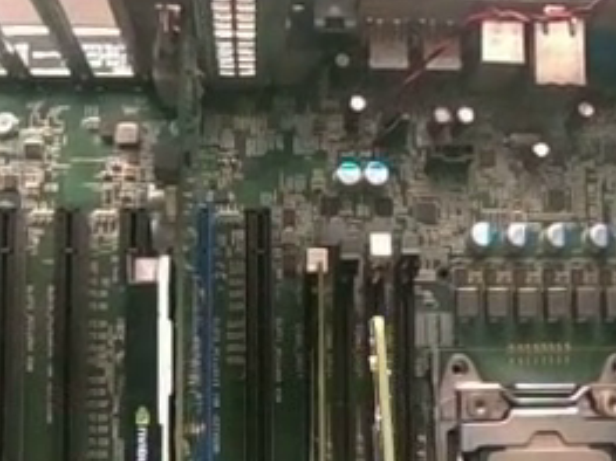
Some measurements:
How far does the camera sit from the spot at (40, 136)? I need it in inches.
Approx. 12.5 in.
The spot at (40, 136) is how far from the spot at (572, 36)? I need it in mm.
Approx. 179 mm.
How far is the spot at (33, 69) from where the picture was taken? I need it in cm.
Approx. 30.9 cm.
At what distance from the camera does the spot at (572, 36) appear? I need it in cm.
Approx. 30.4 cm.
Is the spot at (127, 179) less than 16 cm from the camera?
No.
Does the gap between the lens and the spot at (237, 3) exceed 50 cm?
No.
